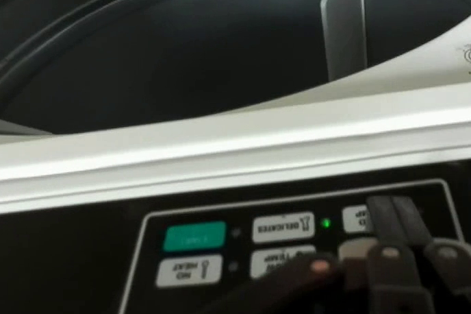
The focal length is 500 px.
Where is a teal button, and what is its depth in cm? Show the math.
Position in the image: (194, 236)
Edge pixels: (163, 240), (225, 233)
Apparent size = √((225 − 163)² + (240 − 233)²) = 62 px
Actual size ≈ 2.4 cm
Depth = focal length × actual size / apparent size = 500 × 2.4 / 62 = 19.4 cm
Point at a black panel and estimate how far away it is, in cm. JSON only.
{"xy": [40, 297], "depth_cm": 18.4}
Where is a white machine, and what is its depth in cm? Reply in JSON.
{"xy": [294, 127], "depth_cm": 22.7}
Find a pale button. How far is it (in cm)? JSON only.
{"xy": [354, 221], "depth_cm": 18.8}
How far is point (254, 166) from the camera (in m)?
0.22
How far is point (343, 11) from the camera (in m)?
0.79
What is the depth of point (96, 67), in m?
0.74
